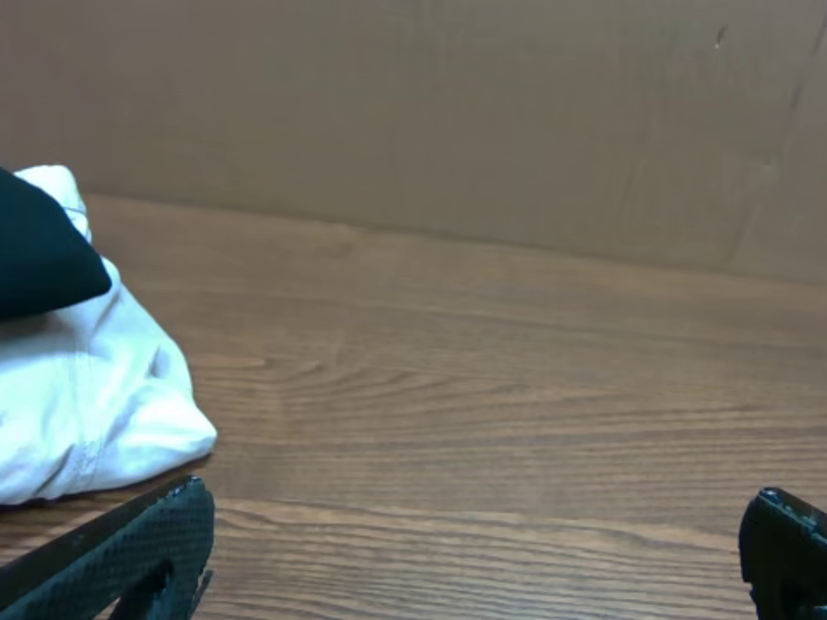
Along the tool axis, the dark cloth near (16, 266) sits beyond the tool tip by 15 cm.
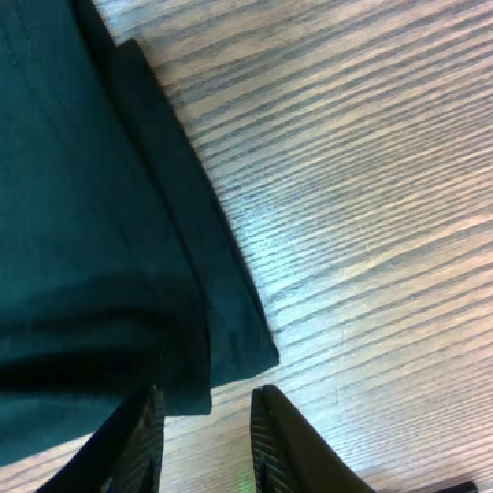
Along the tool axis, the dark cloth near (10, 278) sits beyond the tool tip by 8 cm.
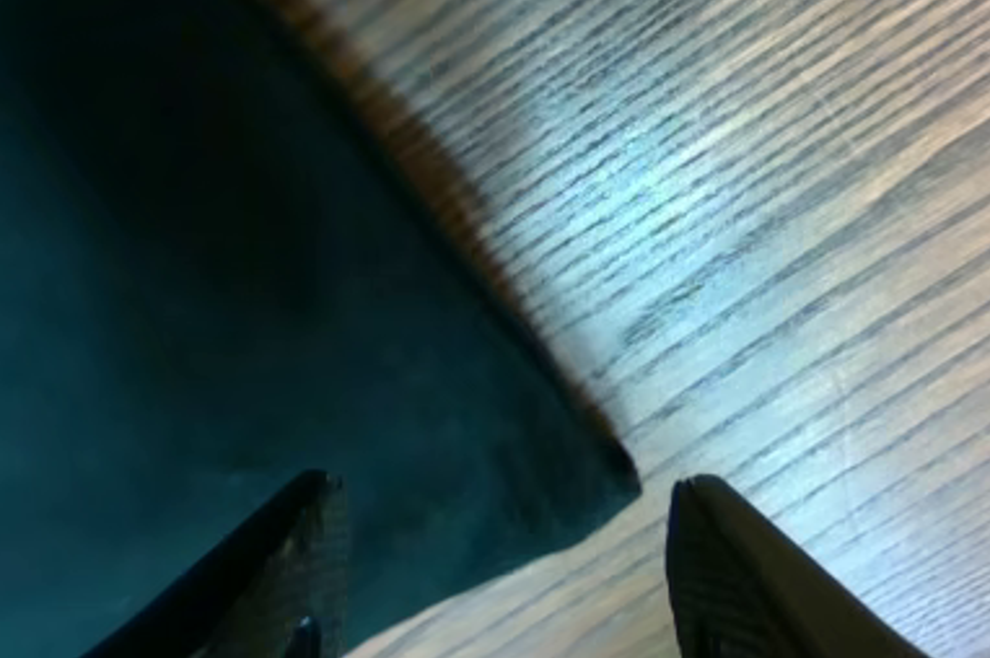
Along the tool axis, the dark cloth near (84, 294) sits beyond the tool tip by 3 cm.
